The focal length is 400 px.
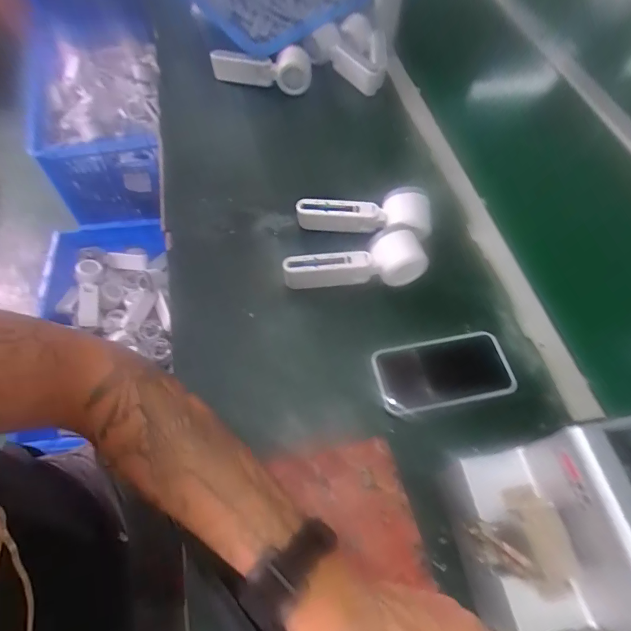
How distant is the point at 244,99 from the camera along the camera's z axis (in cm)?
65.6

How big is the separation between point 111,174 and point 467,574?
1.096 m

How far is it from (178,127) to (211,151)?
0.099 m

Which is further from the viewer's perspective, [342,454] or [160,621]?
[160,621]

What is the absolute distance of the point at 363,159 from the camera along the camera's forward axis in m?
0.946

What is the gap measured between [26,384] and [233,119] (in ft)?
1.914

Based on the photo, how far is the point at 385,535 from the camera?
33.3cm

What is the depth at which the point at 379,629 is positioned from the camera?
0.758 feet

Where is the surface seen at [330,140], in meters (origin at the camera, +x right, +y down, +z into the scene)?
(0.031, -0.368, 0.849)

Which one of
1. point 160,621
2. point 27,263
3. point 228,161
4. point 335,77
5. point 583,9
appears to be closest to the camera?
point 160,621

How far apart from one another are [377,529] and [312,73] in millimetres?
641

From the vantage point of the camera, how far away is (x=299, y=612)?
0.788 ft

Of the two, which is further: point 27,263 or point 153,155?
point 27,263

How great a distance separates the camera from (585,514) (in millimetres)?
270

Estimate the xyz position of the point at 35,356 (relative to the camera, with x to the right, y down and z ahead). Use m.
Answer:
(-0.183, 0.027, 0.263)

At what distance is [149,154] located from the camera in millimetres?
1011

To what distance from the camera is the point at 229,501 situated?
267 mm

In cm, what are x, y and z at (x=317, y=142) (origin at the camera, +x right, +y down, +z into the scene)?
(0.4, -35.5, 82.8)

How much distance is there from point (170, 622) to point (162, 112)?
0.691 m

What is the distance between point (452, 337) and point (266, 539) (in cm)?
29.6

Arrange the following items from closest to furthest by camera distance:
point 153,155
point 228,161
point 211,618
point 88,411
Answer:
point 88,411 → point 211,618 → point 228,161 → point 153,155

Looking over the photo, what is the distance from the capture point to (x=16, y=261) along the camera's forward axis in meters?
1.225

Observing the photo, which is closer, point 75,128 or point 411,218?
point 411,218
